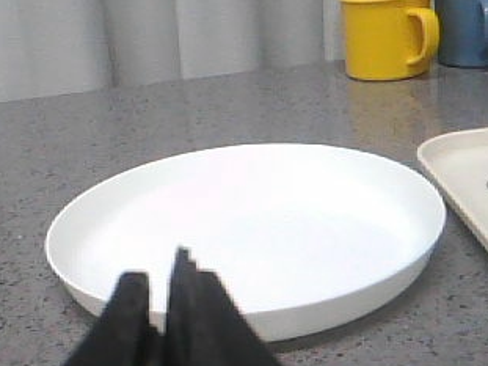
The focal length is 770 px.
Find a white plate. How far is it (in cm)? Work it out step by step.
Position in the image: (316, 233)
Edges: (46, 242), (433, 242)
Size in pixels = 433 - 46 = 387 px
Physical size ≈ 17.3 cm
Distance from the camera = focal length × physical size / size in pixels = 770 × 17.3 / 387 = 34.4 cm
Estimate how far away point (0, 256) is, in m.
0.403
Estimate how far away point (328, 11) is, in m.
0.701
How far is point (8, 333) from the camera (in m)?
0.326
